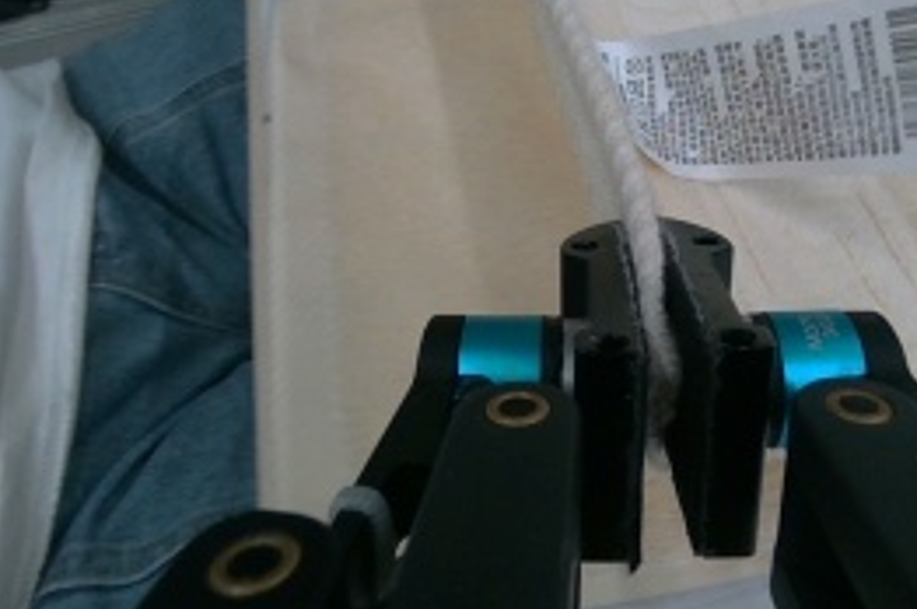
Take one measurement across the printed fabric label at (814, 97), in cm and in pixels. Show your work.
Physical size ≈ 3.5 cm
Endpoints: (799, 13), (827, 164)
Size in pixels = √((827 - 799)² + (164 - 13)²) = 154 px
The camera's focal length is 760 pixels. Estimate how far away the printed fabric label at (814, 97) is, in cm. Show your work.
Depth = focal length · physical size / size in pixels = 760 · 3.5 / 154 = 17.3 cm
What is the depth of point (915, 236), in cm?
18.4
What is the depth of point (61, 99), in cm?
31.0
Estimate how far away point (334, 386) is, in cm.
17.4
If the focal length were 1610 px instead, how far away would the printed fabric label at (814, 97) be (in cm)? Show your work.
Depth = focal length · physical size / size in pixels = 1610 · 3.5 / 154 = 36.6 cm
